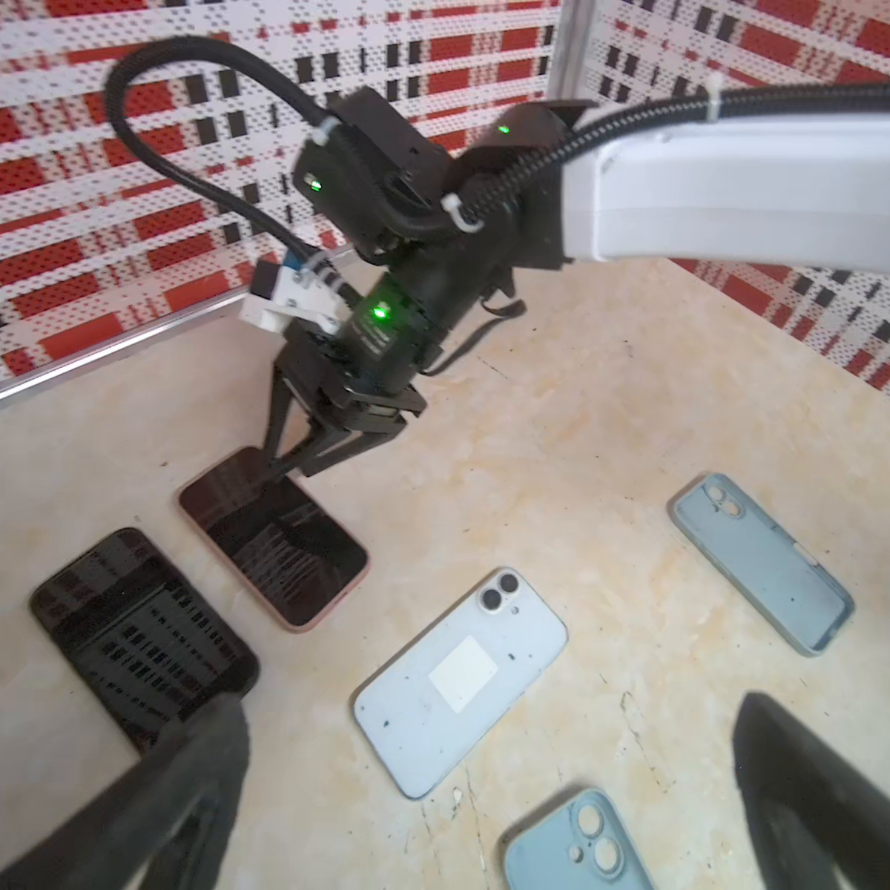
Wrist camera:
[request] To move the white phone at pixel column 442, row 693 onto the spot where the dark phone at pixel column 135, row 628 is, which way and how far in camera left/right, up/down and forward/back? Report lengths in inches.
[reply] 7.9 left, 1.7 up and 0.3 back
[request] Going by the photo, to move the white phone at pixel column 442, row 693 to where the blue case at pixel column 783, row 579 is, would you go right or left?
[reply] right
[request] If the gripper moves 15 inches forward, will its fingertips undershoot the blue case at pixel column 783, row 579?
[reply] nope
